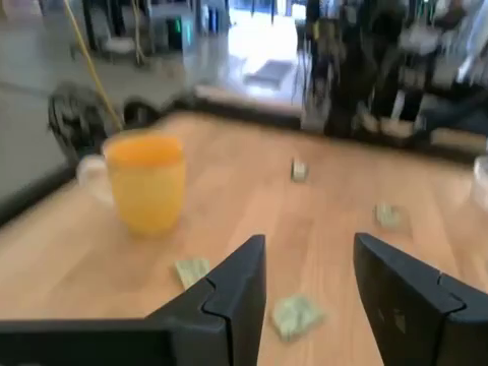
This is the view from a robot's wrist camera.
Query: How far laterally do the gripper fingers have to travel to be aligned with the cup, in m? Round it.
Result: 0.15 metres left
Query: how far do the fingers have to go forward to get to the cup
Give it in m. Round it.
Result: 0.23 metres
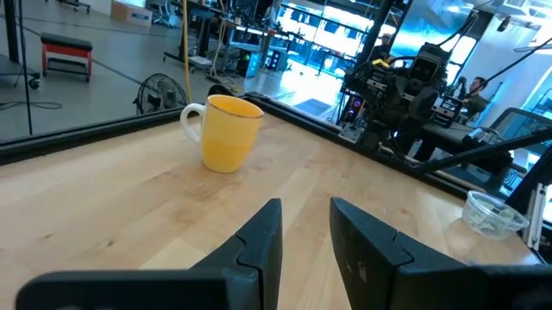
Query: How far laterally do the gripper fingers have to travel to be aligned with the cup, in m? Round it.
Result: 0.08 metres left
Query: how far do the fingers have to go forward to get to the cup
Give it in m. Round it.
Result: 0.28 metres
